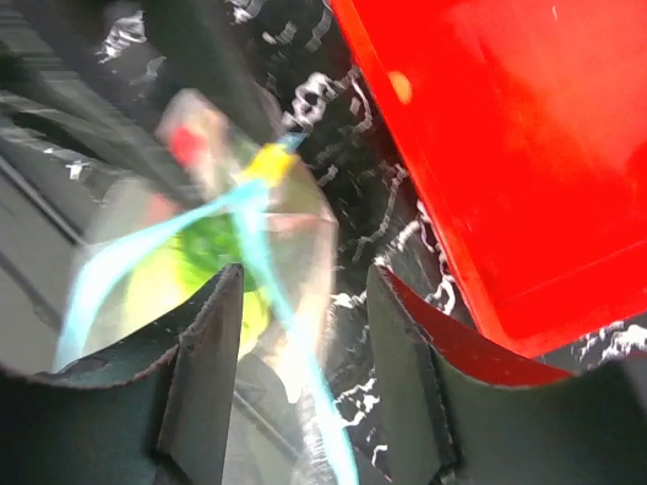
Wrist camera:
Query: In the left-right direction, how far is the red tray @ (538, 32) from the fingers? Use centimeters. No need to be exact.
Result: right: 18
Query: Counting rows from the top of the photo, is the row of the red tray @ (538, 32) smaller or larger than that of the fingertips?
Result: smaller
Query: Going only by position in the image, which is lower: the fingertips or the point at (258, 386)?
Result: the point at (258, 386)
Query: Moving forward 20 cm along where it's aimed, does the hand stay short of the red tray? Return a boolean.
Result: true
